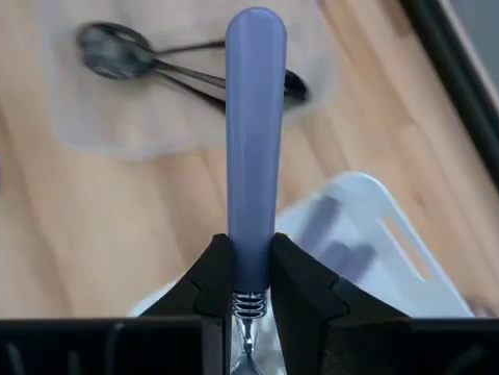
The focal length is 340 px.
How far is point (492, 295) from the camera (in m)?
0.280
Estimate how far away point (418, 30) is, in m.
0.308
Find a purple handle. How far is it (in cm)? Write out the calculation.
Pixel: (254, 125)
Opposite edges: (228, 150), (279, 150)
Size in pixels = 279 − 228 = 51 px
True size ≈ 1.4 cm
Distance from the camera = focal length × true size / size in pixels = 340 × 1.4 / 51 = 9.3 cm
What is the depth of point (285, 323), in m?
0.086
